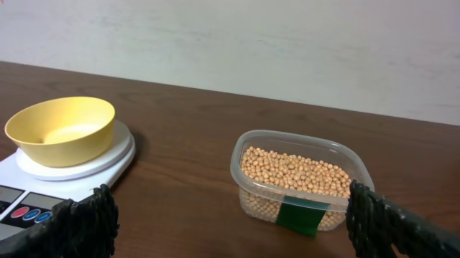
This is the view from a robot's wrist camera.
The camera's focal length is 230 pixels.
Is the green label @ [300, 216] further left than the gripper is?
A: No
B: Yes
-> A: No
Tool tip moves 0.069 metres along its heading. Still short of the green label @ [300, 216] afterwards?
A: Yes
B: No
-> A: Yes
